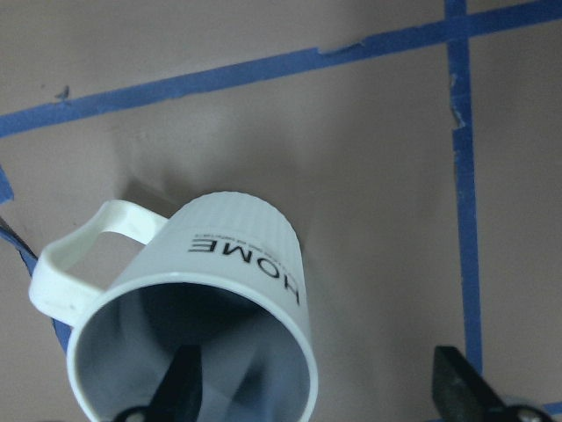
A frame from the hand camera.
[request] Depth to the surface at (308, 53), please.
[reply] 19.0 centimetres
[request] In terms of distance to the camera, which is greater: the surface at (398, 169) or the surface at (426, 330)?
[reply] the surface at (426, 330)
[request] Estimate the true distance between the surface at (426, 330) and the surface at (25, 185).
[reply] 23.8 centimetres
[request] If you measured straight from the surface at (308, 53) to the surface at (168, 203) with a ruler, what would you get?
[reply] 10.4 centimetres
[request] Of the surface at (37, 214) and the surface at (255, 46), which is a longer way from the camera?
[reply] the surface at (37, 214)
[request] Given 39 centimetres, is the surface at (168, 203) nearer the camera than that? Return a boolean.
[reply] true
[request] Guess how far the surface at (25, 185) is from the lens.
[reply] 21.3 centimetres
